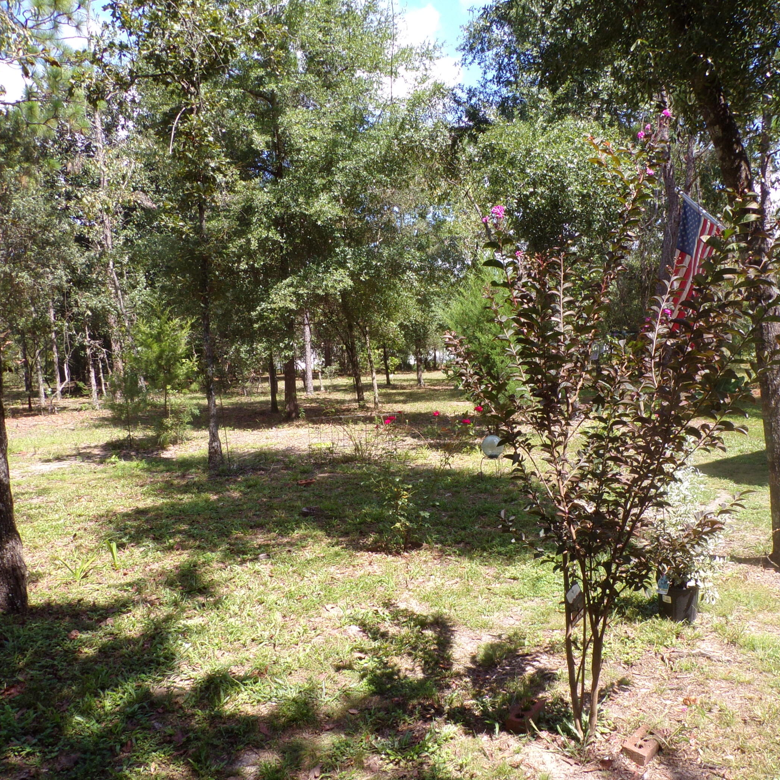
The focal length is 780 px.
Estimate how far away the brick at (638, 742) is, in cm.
268.4
